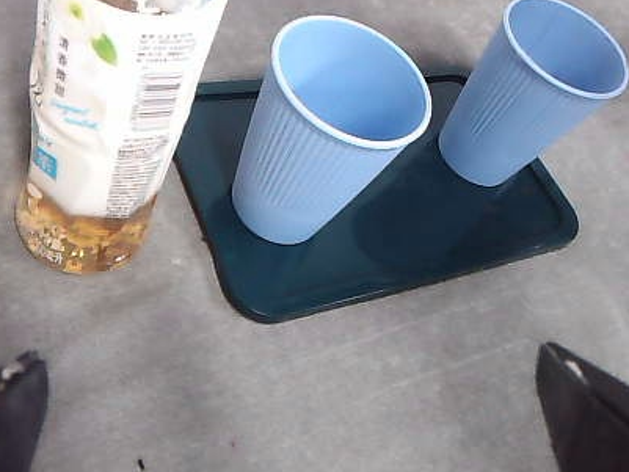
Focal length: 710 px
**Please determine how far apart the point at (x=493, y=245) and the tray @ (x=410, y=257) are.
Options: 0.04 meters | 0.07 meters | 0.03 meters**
0.07 meters

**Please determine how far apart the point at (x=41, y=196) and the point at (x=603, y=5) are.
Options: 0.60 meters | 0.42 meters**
0.60 meters

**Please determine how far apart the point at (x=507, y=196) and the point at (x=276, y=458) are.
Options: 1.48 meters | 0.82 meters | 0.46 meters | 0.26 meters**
0.26 meters

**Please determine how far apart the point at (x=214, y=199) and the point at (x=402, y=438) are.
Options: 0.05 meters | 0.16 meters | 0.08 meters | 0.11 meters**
0.16 meters

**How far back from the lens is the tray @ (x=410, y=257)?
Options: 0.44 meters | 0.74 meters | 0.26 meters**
0.44 meters

